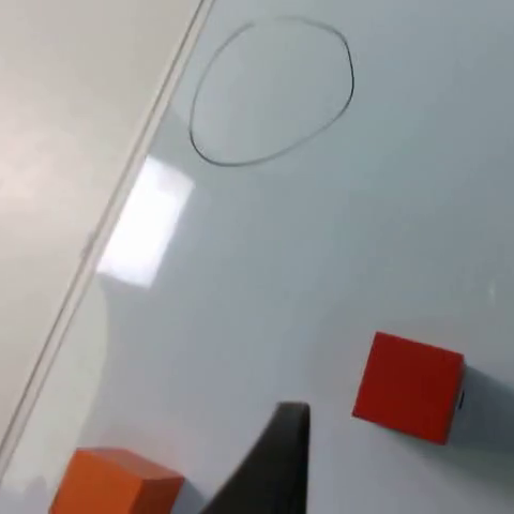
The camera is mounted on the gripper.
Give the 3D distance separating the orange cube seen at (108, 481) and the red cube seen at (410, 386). Roughly 0.184 metres
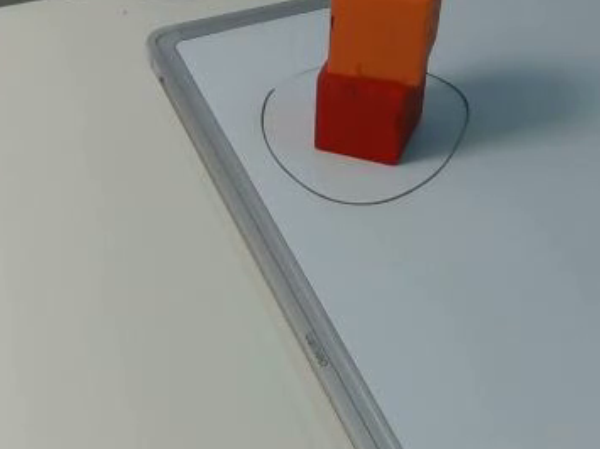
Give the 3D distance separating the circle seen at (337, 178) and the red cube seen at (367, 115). Roughly 0.039 metres
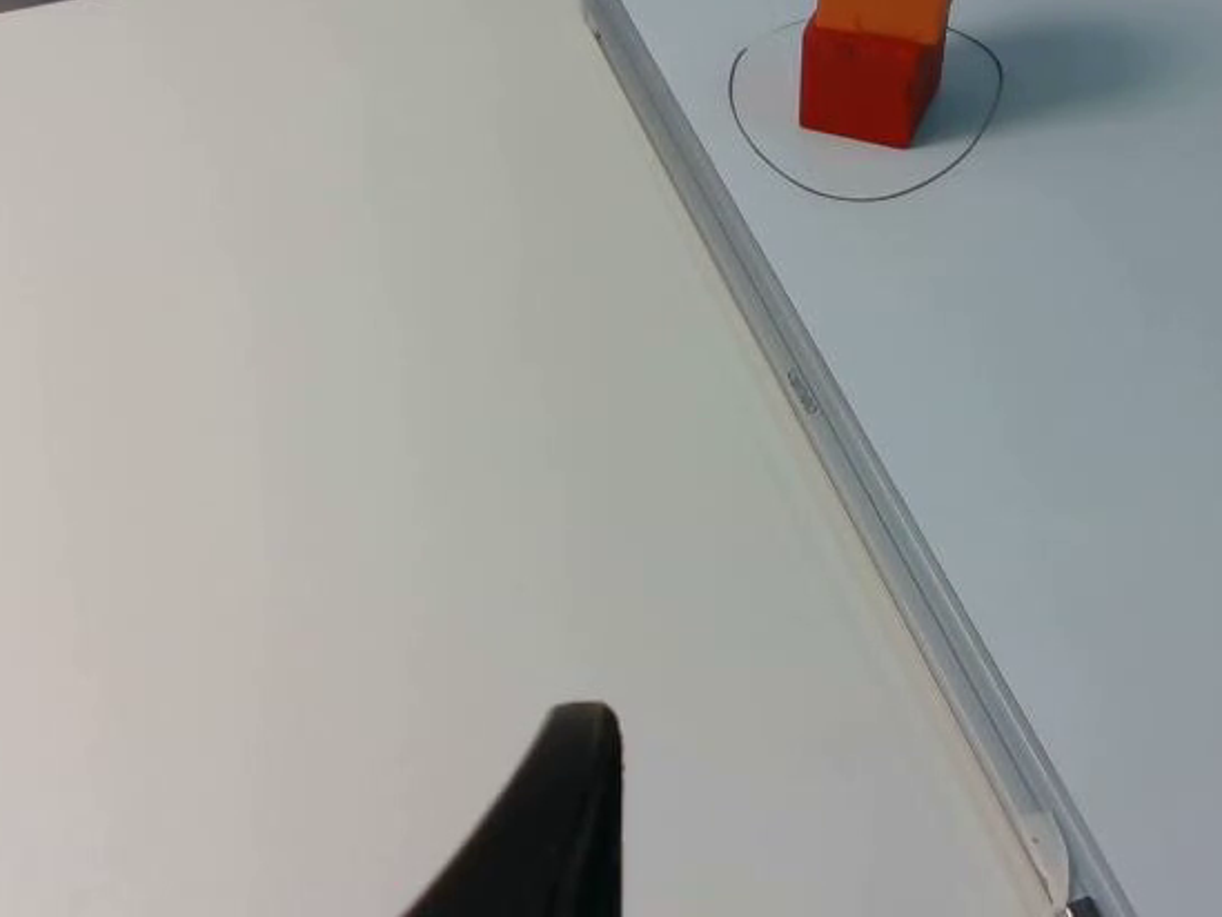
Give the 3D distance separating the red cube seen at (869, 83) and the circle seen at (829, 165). Roughly 0.039 metres
